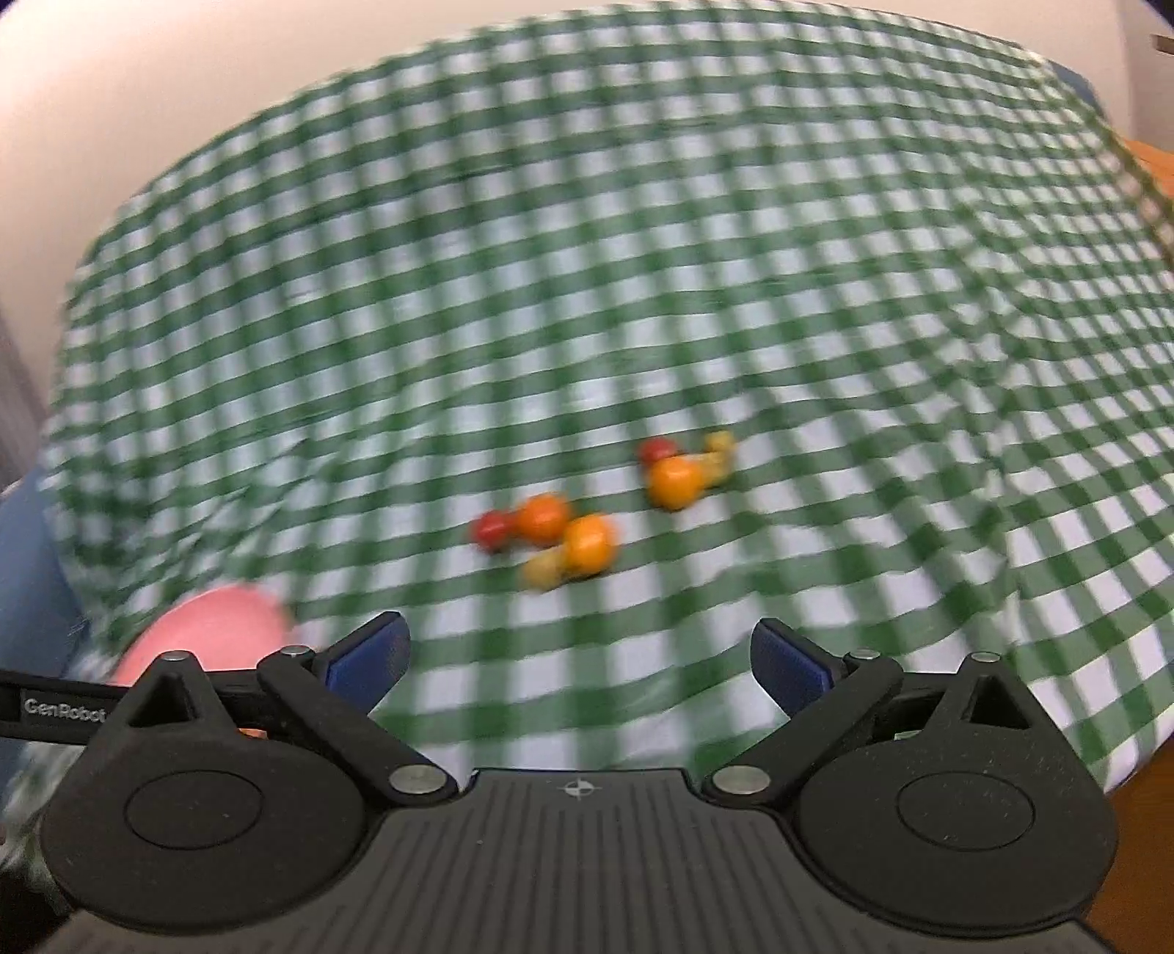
**Nearer to camera: the loose fruits, or the cloth?
A) the loose fruits B) the cloth**
A) the loose fruits

**One of the loose fruits: how wide?
A) 14 mm B) 19 mm C) 28 mm D) 39 mm**
D) 39 mm

**How far is the cloth at x=661, y=257 located from the plate at x=213, y=632?
A) 61 mm B) 580 mm C) 129 mm D) 274 mm**
B) 580 mm

